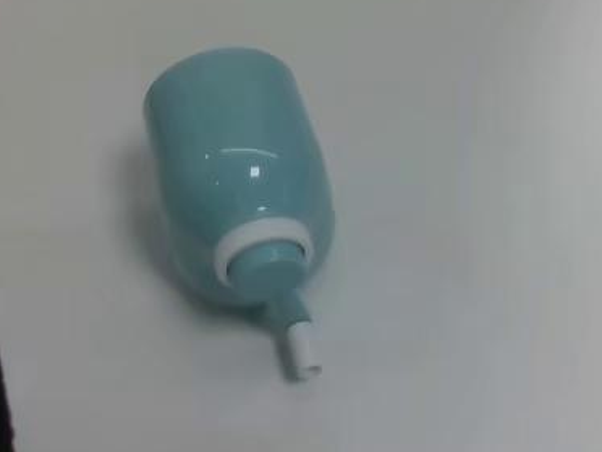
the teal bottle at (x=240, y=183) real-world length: 4 inches.
